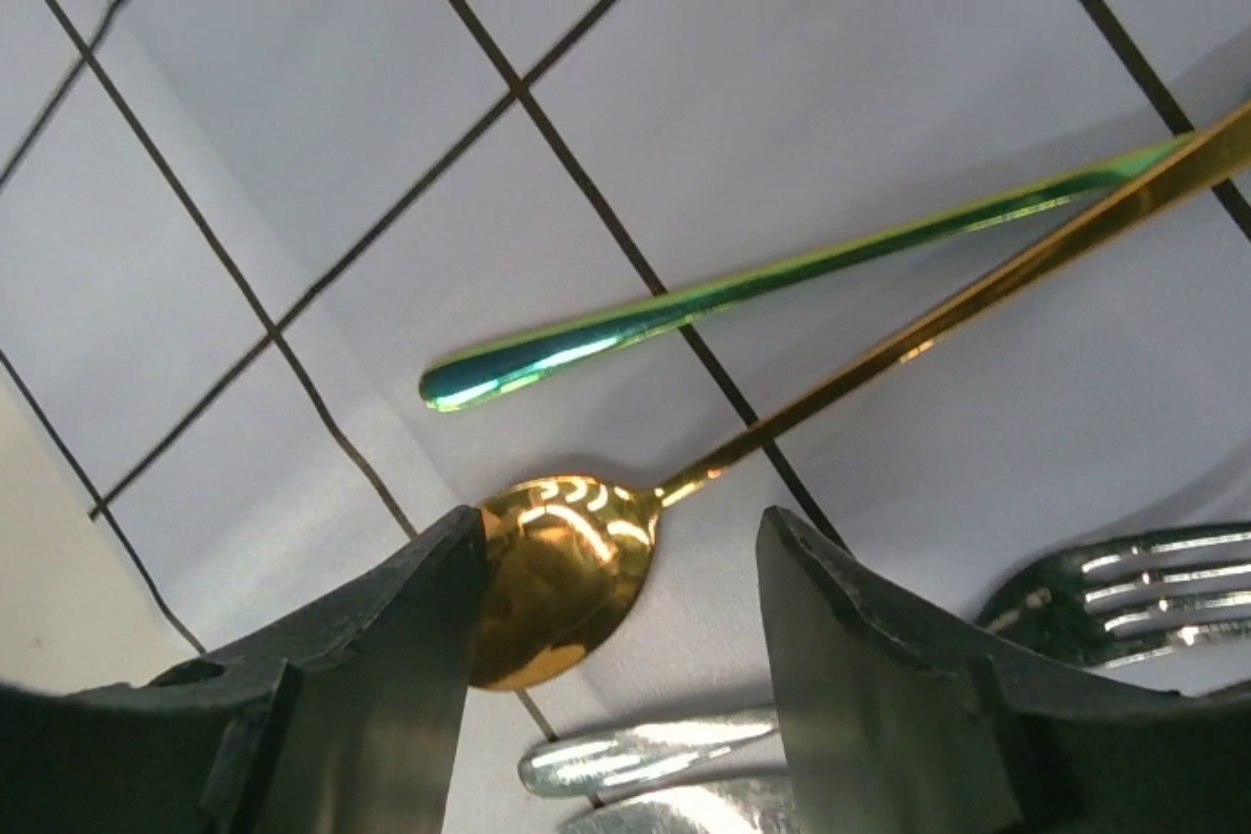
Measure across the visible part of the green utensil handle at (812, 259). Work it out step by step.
Real size ≈ 14.2 cm
Endpoints: (420, 393), (1154, 144)
Size in pixels = √((1154 - 420)² + (393 - 144)²) = 775 px
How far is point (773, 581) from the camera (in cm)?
13.4
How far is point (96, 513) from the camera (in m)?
0.217
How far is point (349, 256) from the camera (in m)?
0.172
